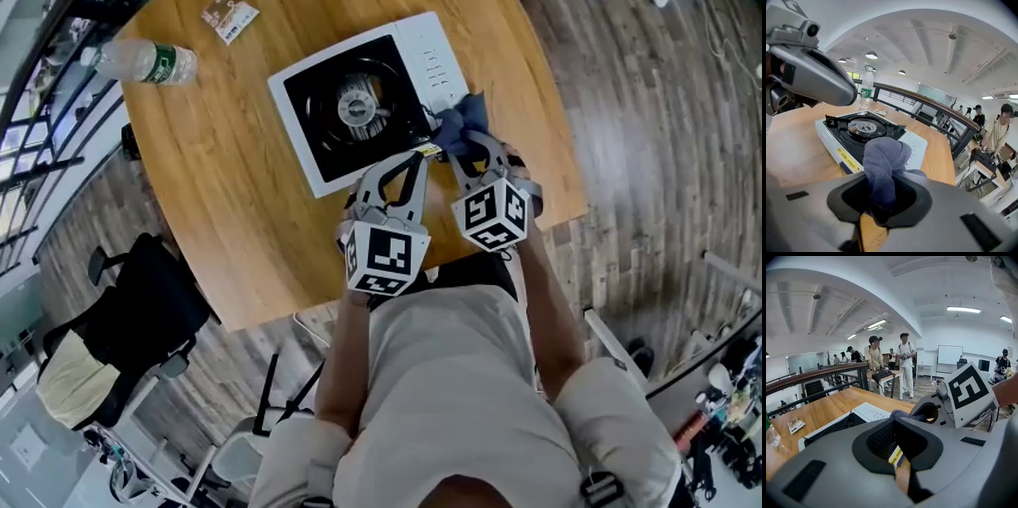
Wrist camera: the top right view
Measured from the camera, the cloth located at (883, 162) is 0.08 m away.
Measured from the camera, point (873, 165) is 0.08 m away.
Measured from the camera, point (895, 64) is 5.20 m away.
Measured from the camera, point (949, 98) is 5.15 m away.
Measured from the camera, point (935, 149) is 0.41 m away.
